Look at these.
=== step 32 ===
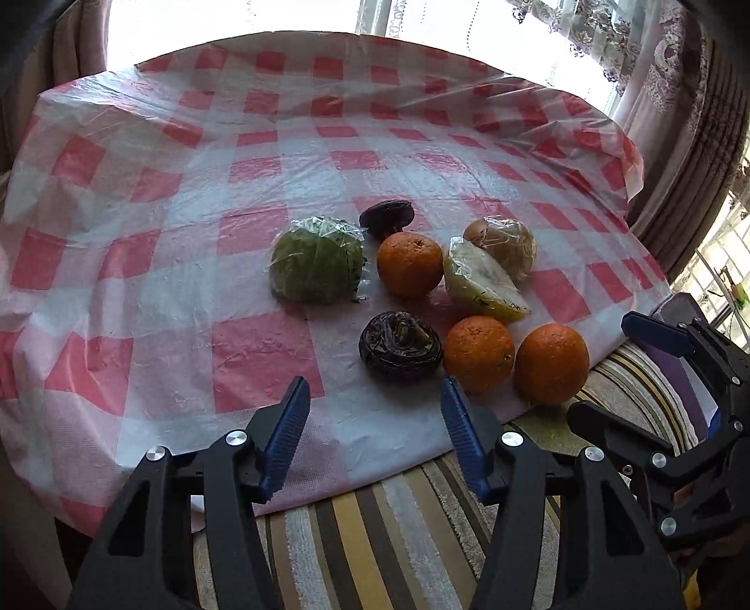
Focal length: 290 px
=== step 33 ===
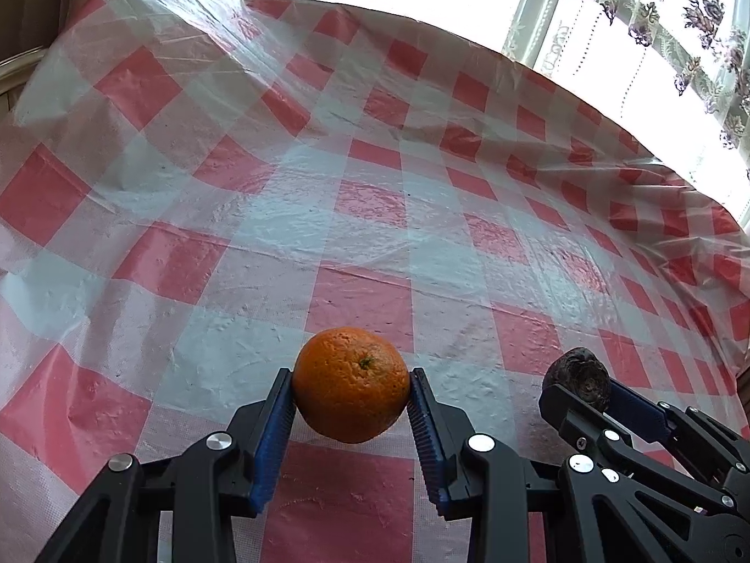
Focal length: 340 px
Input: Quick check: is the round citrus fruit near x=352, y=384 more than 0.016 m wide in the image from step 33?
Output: yes
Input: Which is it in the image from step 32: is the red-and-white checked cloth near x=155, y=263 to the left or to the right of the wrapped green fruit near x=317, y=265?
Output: left
